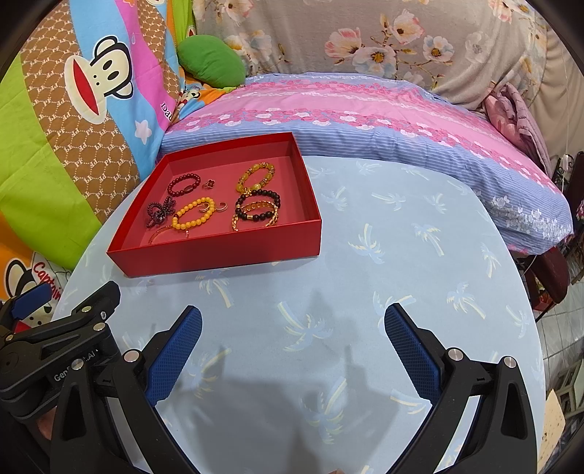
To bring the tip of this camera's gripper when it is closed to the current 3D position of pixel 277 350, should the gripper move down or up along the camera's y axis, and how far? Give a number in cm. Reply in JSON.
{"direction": "down", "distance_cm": 5.2}

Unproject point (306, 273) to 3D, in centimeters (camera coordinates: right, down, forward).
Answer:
(1.3, 2.8, 22.5)

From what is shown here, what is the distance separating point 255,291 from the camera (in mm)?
214

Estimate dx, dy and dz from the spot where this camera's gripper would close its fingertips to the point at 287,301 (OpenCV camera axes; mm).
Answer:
(-6, 15, 76)

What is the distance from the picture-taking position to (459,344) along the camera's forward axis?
0.517 ft

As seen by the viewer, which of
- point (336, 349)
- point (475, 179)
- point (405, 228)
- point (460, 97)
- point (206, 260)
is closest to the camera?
point (336, 349)

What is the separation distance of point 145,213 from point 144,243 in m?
0.050

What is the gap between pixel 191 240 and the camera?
195mm

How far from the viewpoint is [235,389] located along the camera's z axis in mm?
153

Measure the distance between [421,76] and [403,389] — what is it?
1276 millimetres

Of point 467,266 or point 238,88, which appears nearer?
point 467,266

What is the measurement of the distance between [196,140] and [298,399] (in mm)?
511

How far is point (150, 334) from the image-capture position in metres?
0.183

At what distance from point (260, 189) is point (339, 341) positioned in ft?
0.749

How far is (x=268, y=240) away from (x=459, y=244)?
0.785 ft

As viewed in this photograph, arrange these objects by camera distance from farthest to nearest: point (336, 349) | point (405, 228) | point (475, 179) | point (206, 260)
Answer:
point (475, 179) → point (405, 228) → point (206, 260) → point (336, 349)

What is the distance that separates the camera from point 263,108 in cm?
51.5

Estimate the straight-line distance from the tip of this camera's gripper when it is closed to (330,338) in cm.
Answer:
7.3

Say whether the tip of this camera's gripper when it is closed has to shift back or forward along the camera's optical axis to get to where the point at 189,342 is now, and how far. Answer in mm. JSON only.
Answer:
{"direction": "back", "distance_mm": 43}

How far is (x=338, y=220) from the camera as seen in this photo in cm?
27.3

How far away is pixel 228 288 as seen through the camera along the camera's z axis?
0.216 metres

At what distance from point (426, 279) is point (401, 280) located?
0.031 m

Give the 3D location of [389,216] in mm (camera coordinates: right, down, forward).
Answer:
(125, -38, 274)

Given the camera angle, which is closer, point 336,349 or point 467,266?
point 336,349

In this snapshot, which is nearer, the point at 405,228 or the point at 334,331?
the point at 334,331

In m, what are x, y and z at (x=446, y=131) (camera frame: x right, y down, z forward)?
(0.414, -0.307, 0.448)

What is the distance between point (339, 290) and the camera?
21.0 cm
